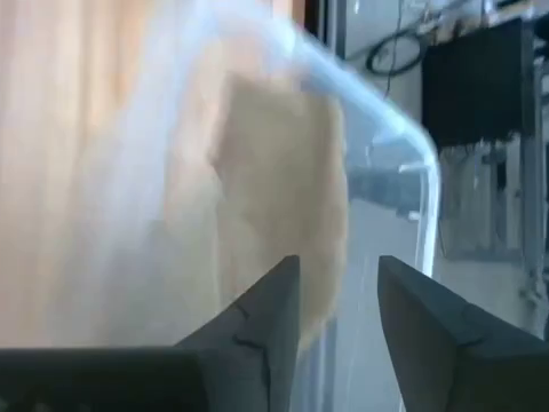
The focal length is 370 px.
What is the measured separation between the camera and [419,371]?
0.245 feet

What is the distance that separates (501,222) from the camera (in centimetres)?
262.6

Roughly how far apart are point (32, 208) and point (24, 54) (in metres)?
0.086

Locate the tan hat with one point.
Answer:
[287,195]

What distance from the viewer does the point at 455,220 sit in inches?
92.64

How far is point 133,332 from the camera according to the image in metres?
0.253

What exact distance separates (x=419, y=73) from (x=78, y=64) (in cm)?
220.8

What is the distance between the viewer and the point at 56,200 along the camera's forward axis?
0.227 m

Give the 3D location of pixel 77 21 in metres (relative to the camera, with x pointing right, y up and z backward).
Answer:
(-0.118, 0.111, -0.234)

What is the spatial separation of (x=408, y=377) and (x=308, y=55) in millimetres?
149

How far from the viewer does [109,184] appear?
9.63 inches

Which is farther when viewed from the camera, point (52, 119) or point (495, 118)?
point (495, 118)

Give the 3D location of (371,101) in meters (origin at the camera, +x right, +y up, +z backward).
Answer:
(0.052, 0.055, -0.193)

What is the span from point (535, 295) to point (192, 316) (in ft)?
12.464

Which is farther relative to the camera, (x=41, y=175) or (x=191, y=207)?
(x=191, y=207)

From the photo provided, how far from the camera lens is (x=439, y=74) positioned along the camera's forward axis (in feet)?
6.538

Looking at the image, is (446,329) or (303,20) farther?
(303,20)

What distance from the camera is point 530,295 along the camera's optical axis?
10.241 ft
